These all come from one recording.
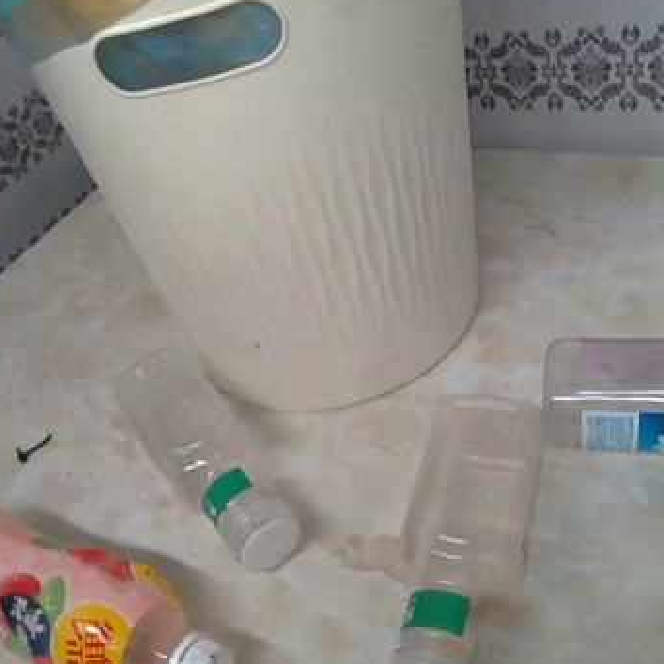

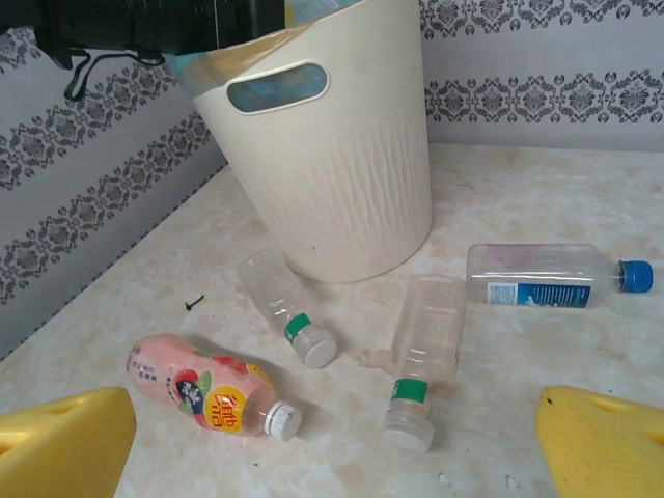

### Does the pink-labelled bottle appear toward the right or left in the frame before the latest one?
left

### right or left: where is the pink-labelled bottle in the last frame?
left

